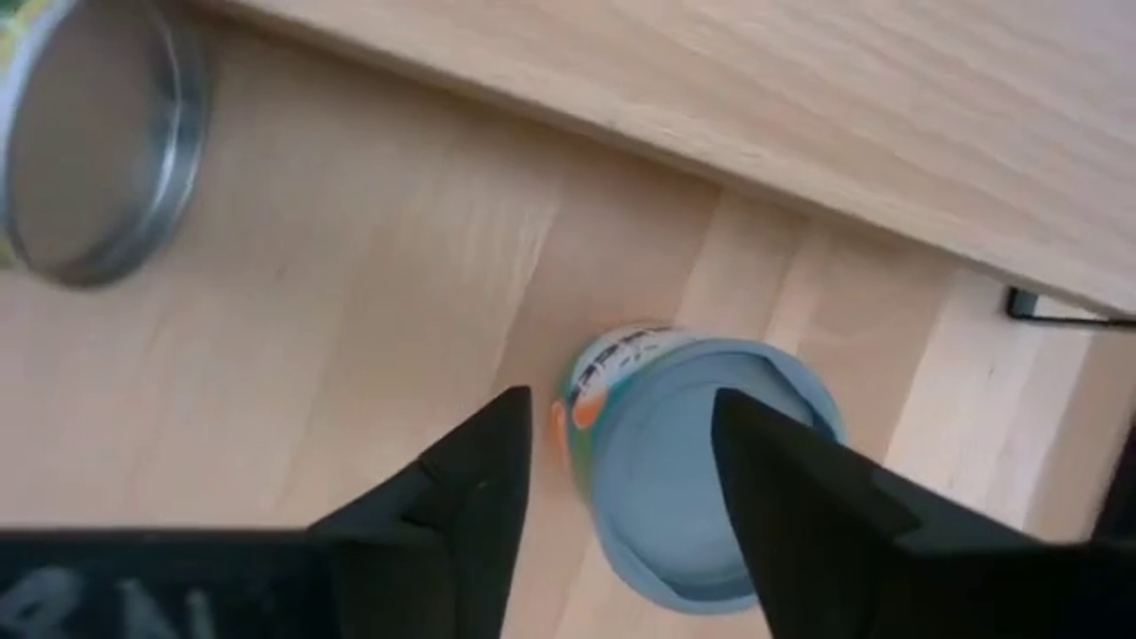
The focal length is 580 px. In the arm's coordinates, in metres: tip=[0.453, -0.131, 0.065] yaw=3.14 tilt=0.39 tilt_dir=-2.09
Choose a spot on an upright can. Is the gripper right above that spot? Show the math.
Upright can: at (682, 464)
Where the gripper would land: (592, 398)
Error right in the picture ≈ 0.021 m
Error up in the picture ≈ -0.015 m
Picture right, in the arm's axes = (cos(yaw), sin(yaw)) = (cos(3.14), sin(3.14)) = (-1.000, 0.002)
Picture up, in the arm's axes = (-sin(yaw), cos(yaw)) = (-0.002, -1.000)
Move = error right × picture right + error up × picture up = 0.021 × (-1.000, 0.002) + (-0.015) × (-0.002, -1.000) = (-0.021, 0.015) m
Target = tip + move = (0.453, -0.131) + (-0.021, 0.015) = (0.432, -0.116) m
Distance to move = √((-0.021)² + 0.015²) = 0.026 m
Lined up (within 0.02 m)? 0.026 ≥ 0.02, so no
